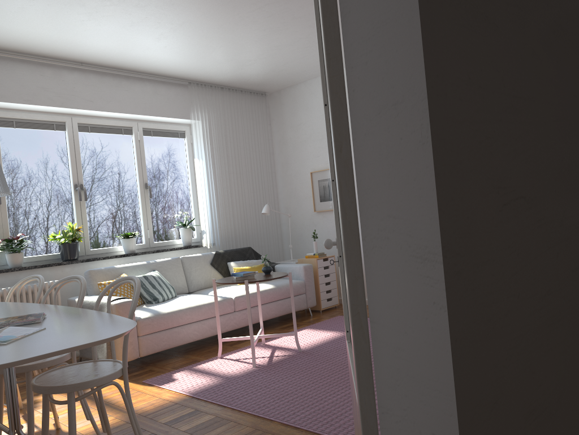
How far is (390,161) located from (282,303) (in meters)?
4.92

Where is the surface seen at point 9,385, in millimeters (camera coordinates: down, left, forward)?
(646, 1136, 2037)

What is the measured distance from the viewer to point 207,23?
14.4 feet

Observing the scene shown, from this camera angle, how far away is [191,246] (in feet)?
19.4

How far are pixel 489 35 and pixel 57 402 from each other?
2251 mm

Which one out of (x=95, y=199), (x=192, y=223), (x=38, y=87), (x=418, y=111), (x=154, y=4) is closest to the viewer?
(x=418, y=111)

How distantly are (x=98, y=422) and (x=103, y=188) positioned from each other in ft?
9.89

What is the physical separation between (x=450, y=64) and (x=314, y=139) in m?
6.03

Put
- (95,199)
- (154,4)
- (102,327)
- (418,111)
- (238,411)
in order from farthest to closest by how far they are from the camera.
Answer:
(95,199)
(154,4)
(238,411)
(102,327)
(418,111)

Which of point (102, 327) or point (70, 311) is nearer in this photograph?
point (102, 327)

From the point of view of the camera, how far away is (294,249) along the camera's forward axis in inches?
273

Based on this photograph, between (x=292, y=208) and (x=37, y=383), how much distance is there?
4.90 m

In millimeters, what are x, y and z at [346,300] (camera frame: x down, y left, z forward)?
(147, -112, 992)

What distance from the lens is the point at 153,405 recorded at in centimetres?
330

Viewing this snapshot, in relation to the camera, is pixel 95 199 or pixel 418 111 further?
pixel 95 199

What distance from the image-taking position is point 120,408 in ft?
10.8

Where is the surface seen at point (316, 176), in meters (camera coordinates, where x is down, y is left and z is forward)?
(-0.64, -0.35, 6.49)

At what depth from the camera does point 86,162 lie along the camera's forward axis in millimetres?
5366

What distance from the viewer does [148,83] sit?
18.6ft

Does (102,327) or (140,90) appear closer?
(102,327)

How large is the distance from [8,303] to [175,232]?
2984 millimetres

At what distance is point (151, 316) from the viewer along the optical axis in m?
4.26

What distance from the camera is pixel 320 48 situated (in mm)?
986
